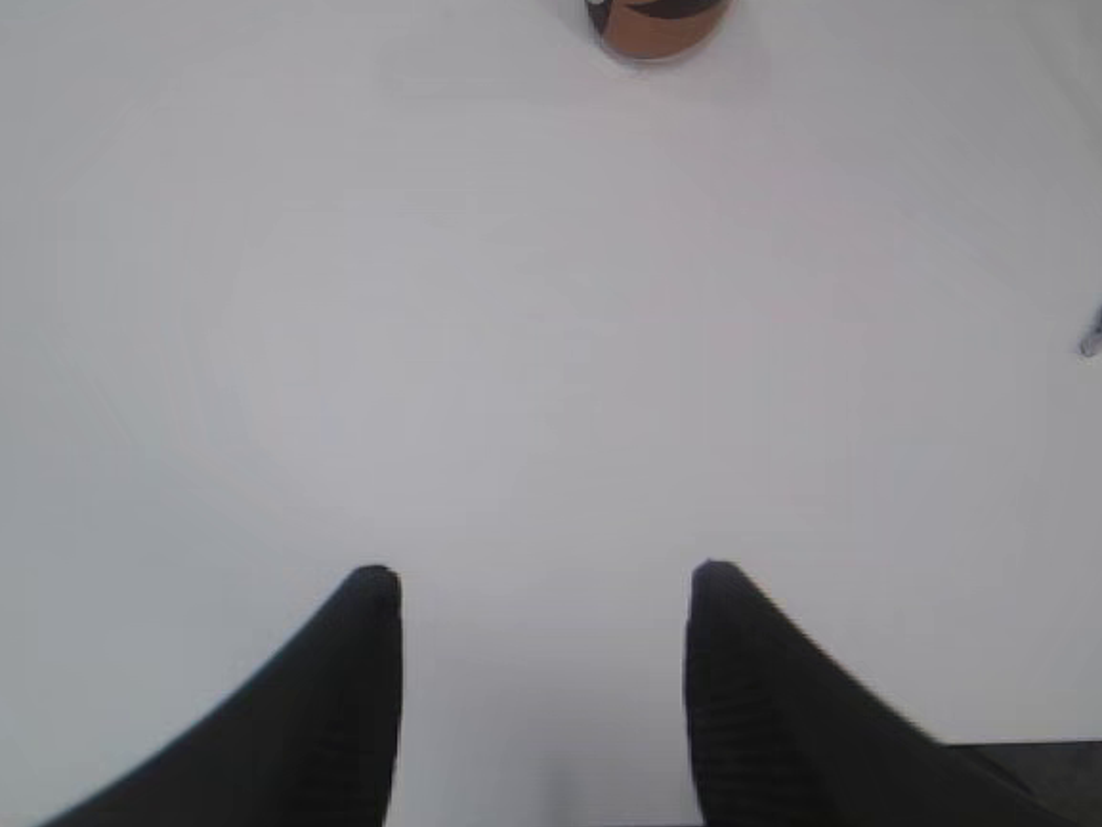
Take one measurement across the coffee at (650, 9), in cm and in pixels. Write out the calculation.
Actual size ≈ 5.3 cm
Edges: (587, 9), (726, 9)
Size in the image = 726 - 587 = 139 px
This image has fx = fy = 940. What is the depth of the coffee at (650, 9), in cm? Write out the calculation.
Distance from the camera = focal length × actual size / size in the image = 940 × 5.3 / 139 = 35.8 cm
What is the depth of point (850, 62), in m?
0.382
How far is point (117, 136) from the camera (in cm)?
36.2
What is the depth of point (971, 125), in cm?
37.9
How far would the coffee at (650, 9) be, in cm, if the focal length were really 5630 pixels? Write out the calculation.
Distance from the camera = focal length × actual size / size in the image = 5630 × 5.3 / 139 = 214.7 cm
